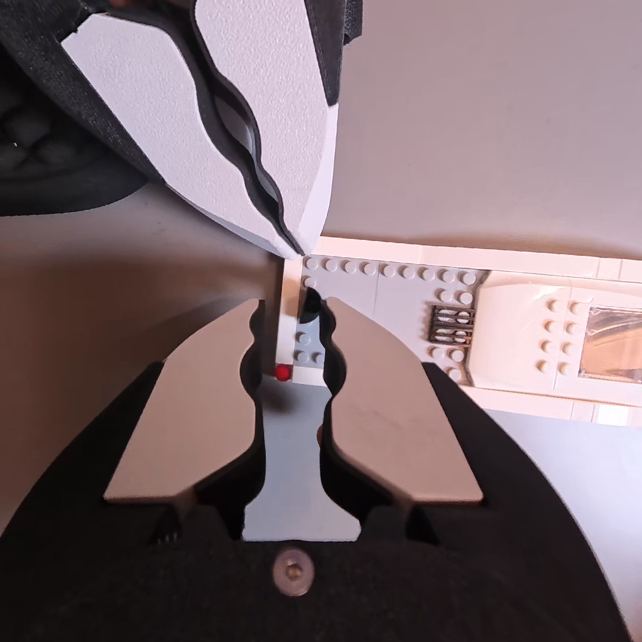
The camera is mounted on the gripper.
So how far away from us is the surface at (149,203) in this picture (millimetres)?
~153 mm
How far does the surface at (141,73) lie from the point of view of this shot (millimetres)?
~91 mm
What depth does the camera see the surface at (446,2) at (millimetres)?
~148 mm
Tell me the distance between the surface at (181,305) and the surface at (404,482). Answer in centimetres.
~12.7 cm
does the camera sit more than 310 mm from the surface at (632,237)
no
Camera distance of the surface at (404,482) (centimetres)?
~6.6 cm
